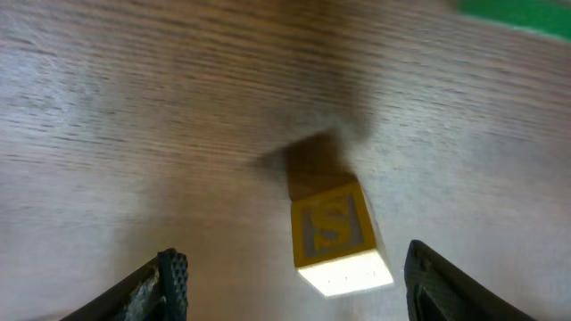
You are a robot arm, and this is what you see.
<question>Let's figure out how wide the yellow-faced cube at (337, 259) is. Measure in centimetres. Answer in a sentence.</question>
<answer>The span of the yellow-faced cube at (337, 259) from edge to edge is 3 cm.</answer>
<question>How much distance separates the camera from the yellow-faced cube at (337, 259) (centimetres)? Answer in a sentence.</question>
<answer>The scene depth at the yellow-faced cube at (337, 259) is 10 cm.</answer>
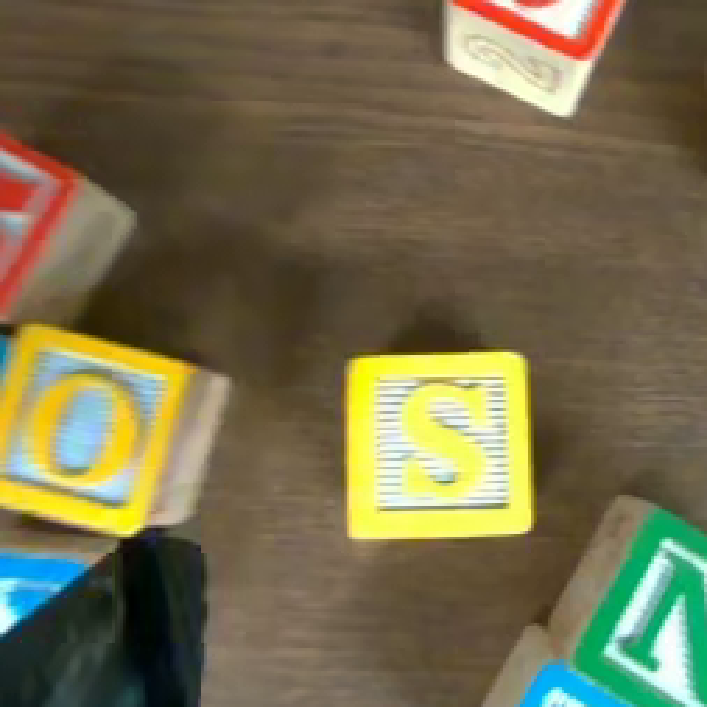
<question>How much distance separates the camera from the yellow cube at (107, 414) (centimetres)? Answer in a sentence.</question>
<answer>The scene depth at the yellow cube at (107, 414) is 15 cm.</answer>
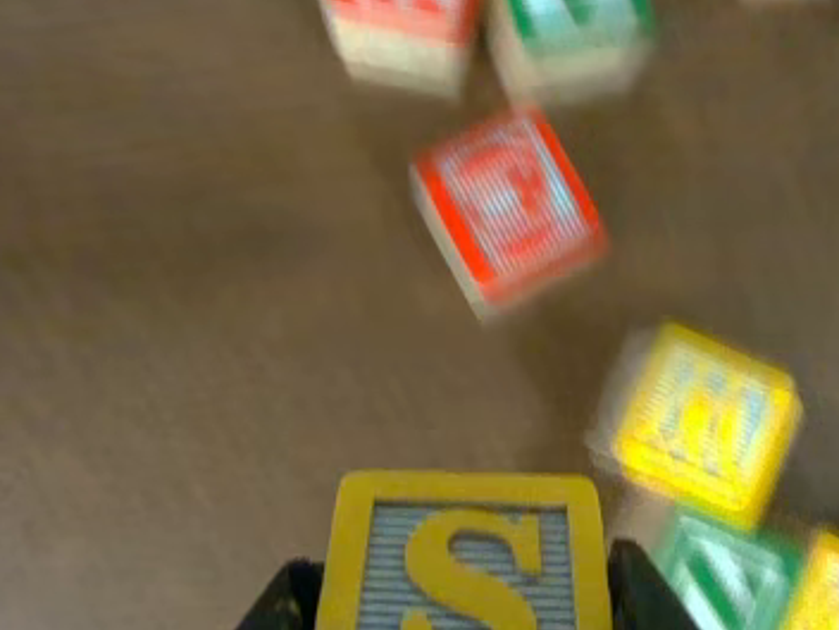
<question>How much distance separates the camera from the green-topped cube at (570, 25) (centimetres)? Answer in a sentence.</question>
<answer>The scene depth at the green-topped cube at (570, 25) is 17 cm.</answer>
